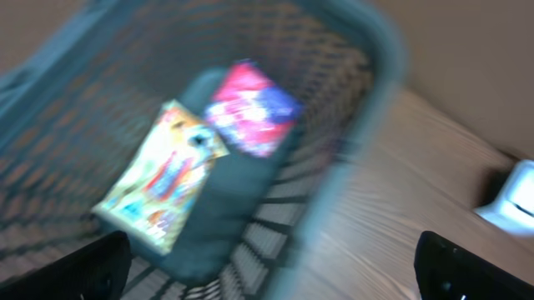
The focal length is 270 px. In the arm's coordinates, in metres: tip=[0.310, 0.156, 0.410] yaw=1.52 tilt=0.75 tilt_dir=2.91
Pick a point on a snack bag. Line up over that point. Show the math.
Snack bag: pixel (147, 203)
Going straight down, the gripper lands at: (230, 232)
Error right in the picture: about -0.133 m
Error up in the picture: about 0.042 m
Picture right, in the arm's axes = (cos(yaw), sin(yaw)) = (cos(1.52), sin(1.52)) = (0.051, 0.999)
Picture up, in the arm's axes = (-sin(yaw), cos(yaw)) = (-0.999, 0.051)
Move = error right * picture right + error up * picture up = -0.133 * (0.051, 0.999) + 0.042 * (-0.999, 0.051) = (-0.049, -0.131) m
Target = tip + move = (0.310, 0.156) + (-0.049, -0.131) = (0.261, 0.025) m
Distance to move = sqrt((-0.049)^2 + (-0.131)^2) = 0.140 m
Lined up already (within 0.02 m)? 0.140 >= 0.02, so no
